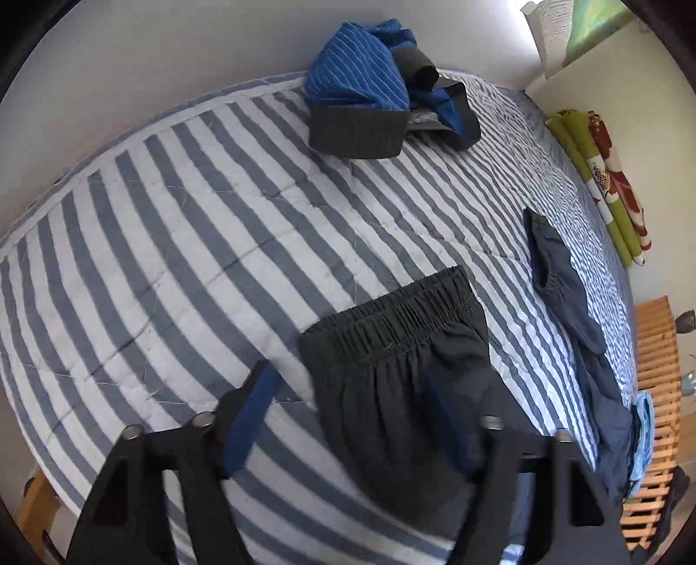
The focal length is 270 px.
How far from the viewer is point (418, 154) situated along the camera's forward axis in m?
0.214

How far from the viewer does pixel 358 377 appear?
0.130m

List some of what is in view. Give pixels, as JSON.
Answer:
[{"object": "light blue cloth", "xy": [643, 435]}]

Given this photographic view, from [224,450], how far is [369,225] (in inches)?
5.74

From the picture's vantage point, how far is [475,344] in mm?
159

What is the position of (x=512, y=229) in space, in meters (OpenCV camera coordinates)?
(0.176, -0.072, 0.247)

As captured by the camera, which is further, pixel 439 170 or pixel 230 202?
pixel 439 170

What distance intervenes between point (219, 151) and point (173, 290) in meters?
0.093

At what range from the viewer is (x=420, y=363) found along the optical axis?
142 mm

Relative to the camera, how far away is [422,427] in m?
0.131

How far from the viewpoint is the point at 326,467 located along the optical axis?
117mm

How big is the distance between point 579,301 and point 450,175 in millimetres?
222

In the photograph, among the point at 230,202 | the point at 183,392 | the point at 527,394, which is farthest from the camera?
the point at 527,394

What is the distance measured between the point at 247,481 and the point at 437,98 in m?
0.354

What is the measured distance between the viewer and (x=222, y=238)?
129 millimetres

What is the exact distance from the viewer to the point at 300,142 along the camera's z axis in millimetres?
164

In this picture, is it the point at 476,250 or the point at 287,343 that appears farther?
the point at 476,250

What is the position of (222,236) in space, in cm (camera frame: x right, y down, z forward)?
(-6.7, -3.2, 12.9)
